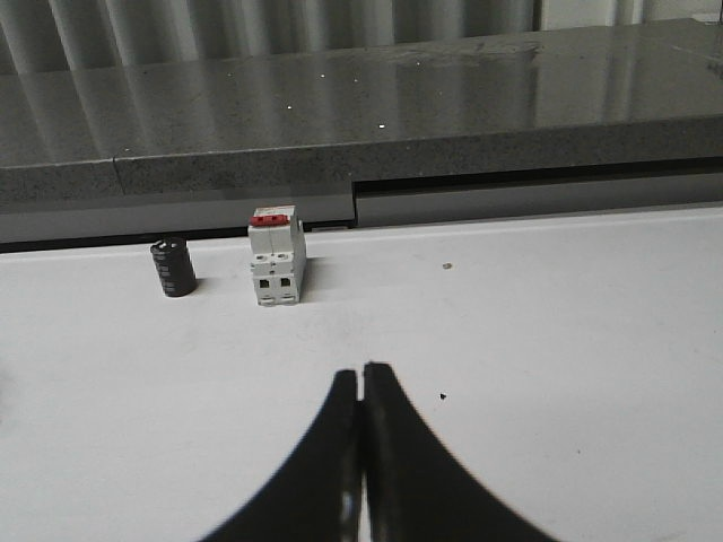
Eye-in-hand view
The spot at pixel column 575, row 139 to the spot at pixel column 710, row 405, how far, in inches?
The spot at pixel column 575, row 139 and the spot at pixel column 710, row 405 are 10.8 in apart.
What's the distance between the spot at pixel column 219, row 42 and the spot at pixel column 79, row 230, in inches?
distance from the spot at pixel column 219, row 42 to the spot at pixel column 79, row 230 is roughly 23.1 in
Which of the spot at pixel column 219, row 42 and the spot at pixel column 79, row 230 is at the front, depth-wise?
Looking at the spot at pixel column 219, row 42 and the spot at pixel column 79, row 230, what sits nearer the lens is the spot at pixel column 79, row 230.
Check which of the spot at pixel column 27, row 374 and the spot at pixel column 710, row 405 is farther from the camera.
Depth comparison of the spot at pixel column 27, row 374 and the spot at pixel column 710, row 405: the farther is the spot at pixel column 27, row 374.
The spot at pixel column 27, row 374 is how far from the spot at pixel column 717, row 446, in inches?
Measured point to point, the spot at pixel column 717, row 446 and the spot at pixel column 27, row 374 are 18.1 in apart.
Please report the distance between the lens and the spot at pixel column 717, row 446. In inches, please.
The image puts the spot at pixel column 717, row 446 at a depth of 12.2 in.
